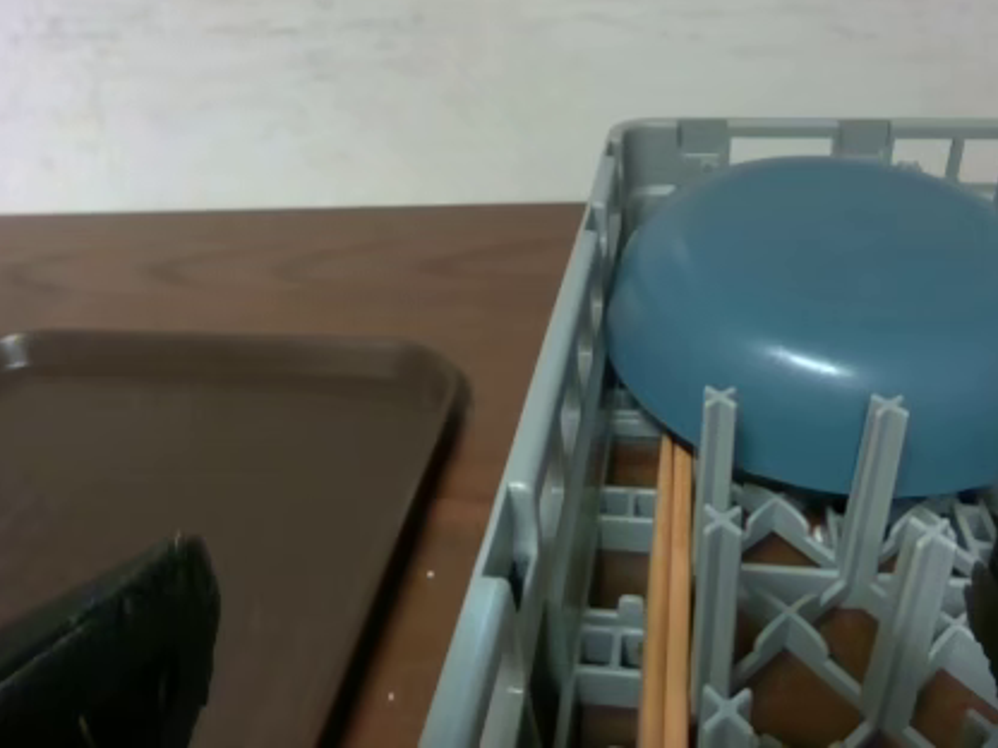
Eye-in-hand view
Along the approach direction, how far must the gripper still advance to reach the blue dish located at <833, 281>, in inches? 7.9 inches
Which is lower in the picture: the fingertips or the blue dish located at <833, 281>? the fingertips
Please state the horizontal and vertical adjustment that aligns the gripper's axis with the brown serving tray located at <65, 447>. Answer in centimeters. 25.4 centimeters left, 14.5 centimeters down
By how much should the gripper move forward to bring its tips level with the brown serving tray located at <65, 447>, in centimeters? 24.3 centimeters
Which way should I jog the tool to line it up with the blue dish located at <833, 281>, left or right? right
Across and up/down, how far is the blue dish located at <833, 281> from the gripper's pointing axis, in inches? 3.7 inches right, 1.6 inches down
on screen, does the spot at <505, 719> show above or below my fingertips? below
